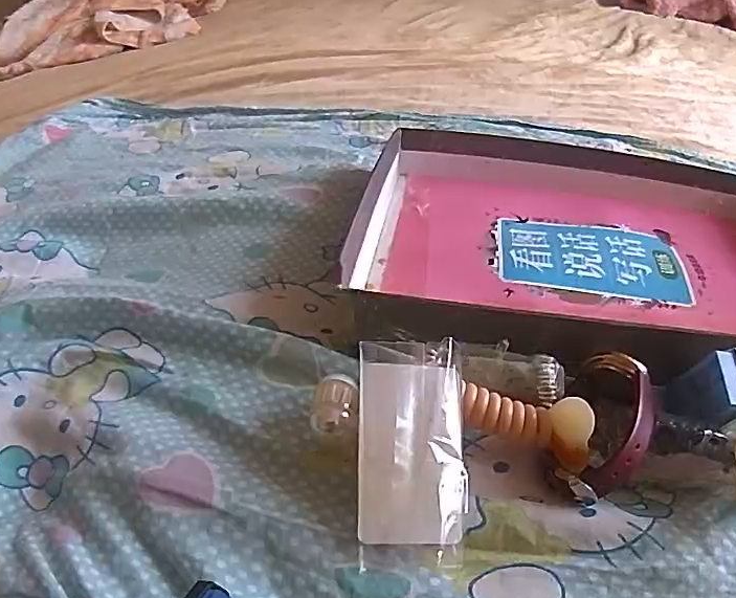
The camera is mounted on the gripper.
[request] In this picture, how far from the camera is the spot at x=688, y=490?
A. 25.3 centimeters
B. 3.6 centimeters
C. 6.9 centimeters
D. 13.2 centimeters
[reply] A. 25.3 centimeters
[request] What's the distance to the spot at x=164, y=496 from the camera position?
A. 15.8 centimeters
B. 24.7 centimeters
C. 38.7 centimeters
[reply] B. 24.7 centimeters
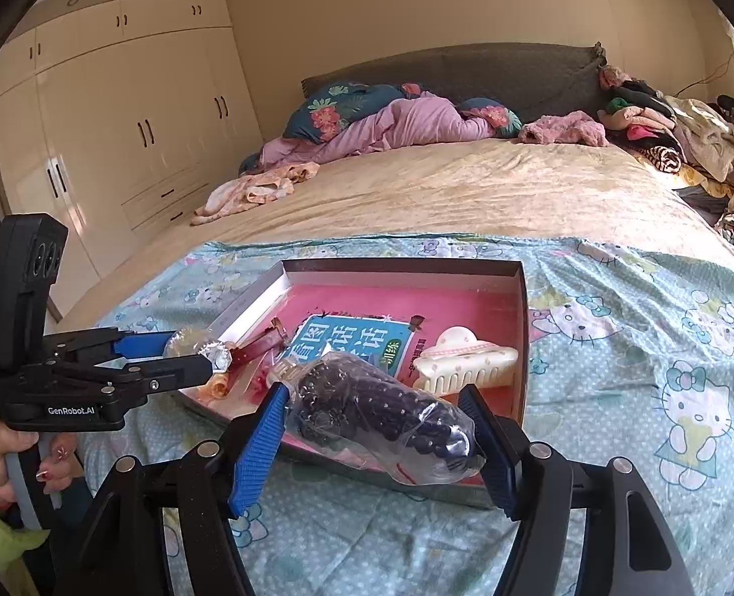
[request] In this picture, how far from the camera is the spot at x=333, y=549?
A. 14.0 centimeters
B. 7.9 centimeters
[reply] A. 14.0 centimeters
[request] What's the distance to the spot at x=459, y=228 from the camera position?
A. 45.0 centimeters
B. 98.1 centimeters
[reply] A. 45.0 centimeters
